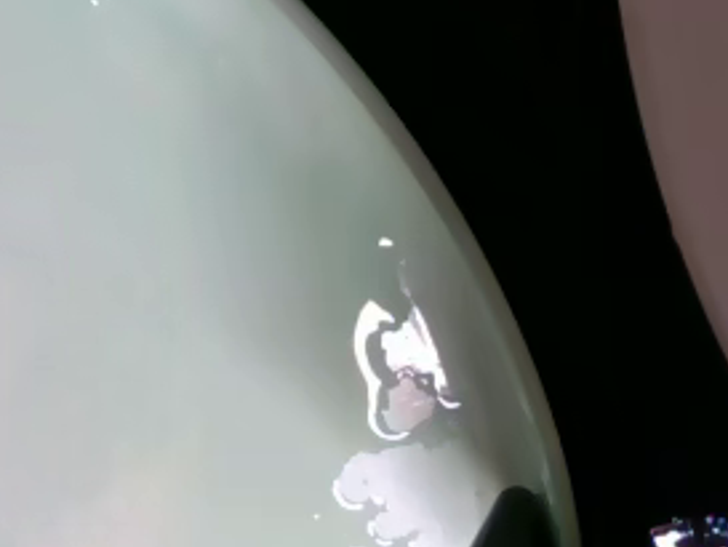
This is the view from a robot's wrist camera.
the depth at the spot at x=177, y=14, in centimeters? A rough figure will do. 9 cm.
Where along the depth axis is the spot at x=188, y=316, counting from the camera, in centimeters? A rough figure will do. 10 cm.
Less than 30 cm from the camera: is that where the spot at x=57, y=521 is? Yes.
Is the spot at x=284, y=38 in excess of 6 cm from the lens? Yes.
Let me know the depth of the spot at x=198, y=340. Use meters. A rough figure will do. 0.11 m.
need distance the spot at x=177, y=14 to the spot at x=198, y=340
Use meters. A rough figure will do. 0.04 m.
